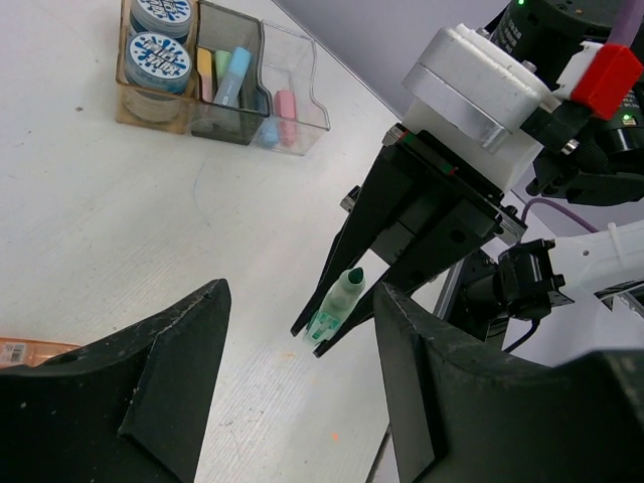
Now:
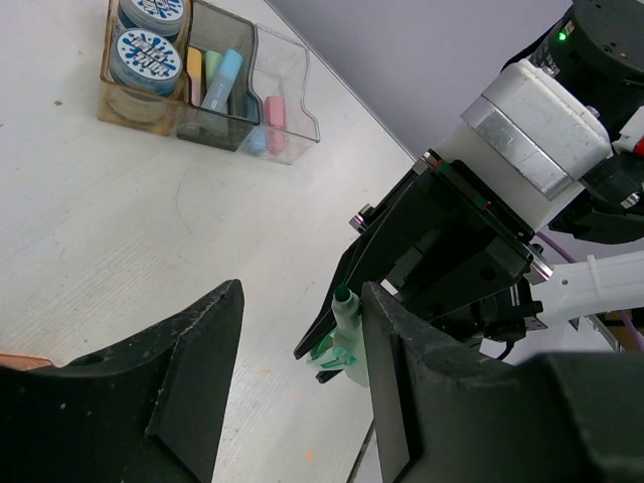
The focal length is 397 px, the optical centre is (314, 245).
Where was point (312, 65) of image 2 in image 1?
[319, 58]
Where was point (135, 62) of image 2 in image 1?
[147, 64]
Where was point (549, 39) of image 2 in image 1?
moved
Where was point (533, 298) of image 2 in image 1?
[554, 272]
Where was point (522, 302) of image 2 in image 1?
[544, 277]
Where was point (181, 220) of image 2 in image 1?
[199, 213]
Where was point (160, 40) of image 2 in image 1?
[170, 42]
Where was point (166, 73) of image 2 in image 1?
[177, 72]
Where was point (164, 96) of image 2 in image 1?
[177, 94]
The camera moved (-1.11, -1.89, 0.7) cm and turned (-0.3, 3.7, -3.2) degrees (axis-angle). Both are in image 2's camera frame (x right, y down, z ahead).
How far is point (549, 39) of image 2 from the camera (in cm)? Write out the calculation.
Match in image 1: it moved, so can't triangulate
Depth: about 18.7 cm
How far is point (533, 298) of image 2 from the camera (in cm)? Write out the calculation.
Match in image 1: (554, 272)
Lens distortion: small
Corrected for the turn = (554, 272) rotated by (0.3, -3.7, 3.2) degrees = (518, 281)
Shift in y = 281 - 298 = -17 px
Pixels from centre = 281 - 245 = 36 px
Depth = (focal length * move down - pixels from centre * move ahead) / shift = (397 * (-1.89) - 36 * 0.7) / (-17) = (-750.33 - 25.2) / (-17) = -775.53 / (-17) = 45.6 cm
